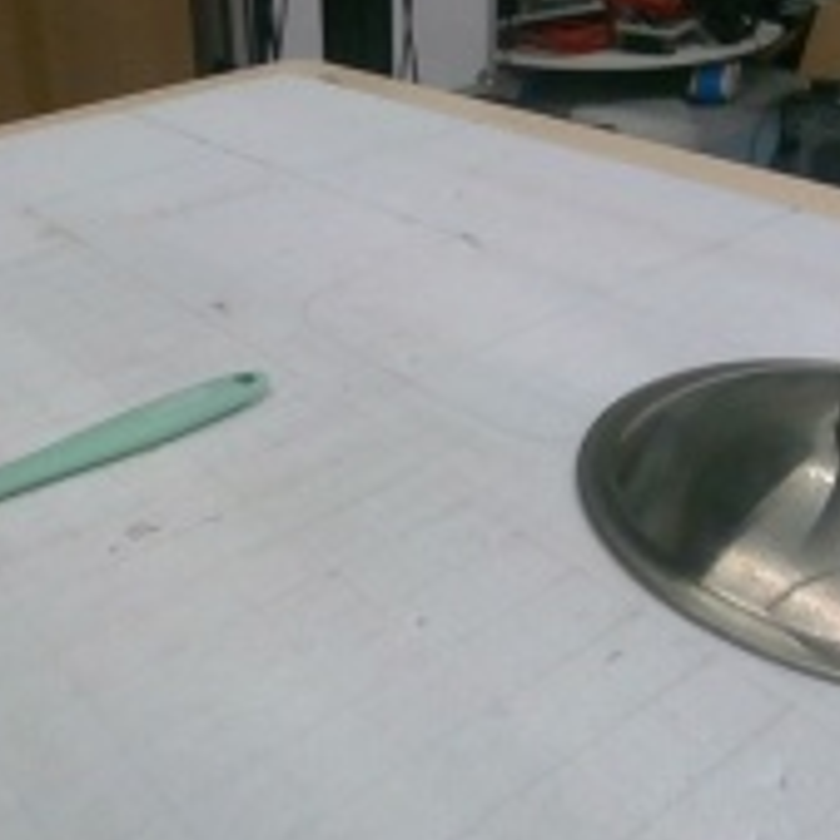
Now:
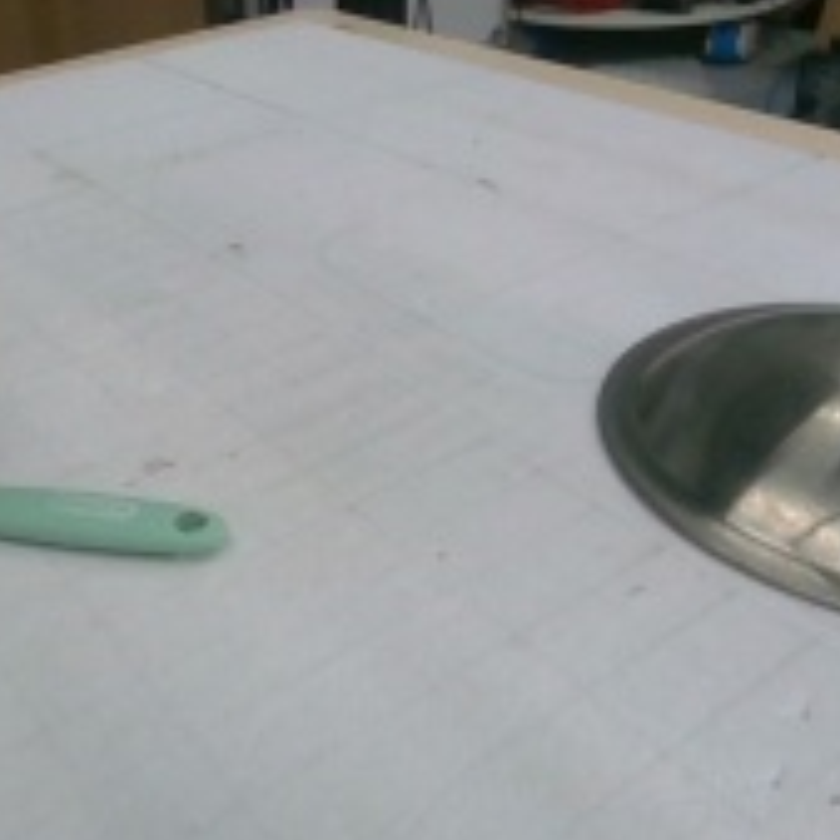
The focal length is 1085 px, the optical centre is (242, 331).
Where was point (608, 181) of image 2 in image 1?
[588, 235]
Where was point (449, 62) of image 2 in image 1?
[433, 114]
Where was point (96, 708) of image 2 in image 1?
[78, 781]
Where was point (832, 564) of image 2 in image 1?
[808, 628]
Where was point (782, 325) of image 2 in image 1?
[759, 383]
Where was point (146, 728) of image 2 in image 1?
[128, 802]
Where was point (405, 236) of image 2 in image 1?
[388, 292]
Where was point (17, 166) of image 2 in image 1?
[5, 222]
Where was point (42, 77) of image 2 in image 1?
[30, 130]
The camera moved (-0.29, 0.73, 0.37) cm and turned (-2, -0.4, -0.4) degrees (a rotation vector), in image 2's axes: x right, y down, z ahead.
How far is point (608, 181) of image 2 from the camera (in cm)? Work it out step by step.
Match in image 1: (588, 235)
Lens distortion: small
With the camera's turn undone = (588, 235) rotated by (2, 0.4, 0.4) degrees = (598, 199)
Parallax in y = 199 − 181 = 18 px
Pixels from centre = 199 − 331 = -132 px
Depth = (focal length × move down − pixels from centre × move ahead) / parallax = (1085 × 0.73 − (-132) × 0.37) / 18 = (792.05 − (-48.84)) / 18 = 840.89 / 18 = 46.7 cm
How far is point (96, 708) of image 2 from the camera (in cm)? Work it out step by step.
Match in image 1: (78, 781)
Lens distortion: small
With the camera's turn undone = (78, 781) rotated by (2, 0.4, 0.4) degrees = (85, 736)
Parallax in y = 736 − 708 = 28 px
Pixels from centre = 736 − 331 = 405 px
Depth = (focal length × move down − pixels from centre × move ahead) / parallax = (1085 × 0.73 − 405 × 0.37) / 28 = (792.05 − 149.85) / 28 = 642.2 / 28 = 22.9 cm
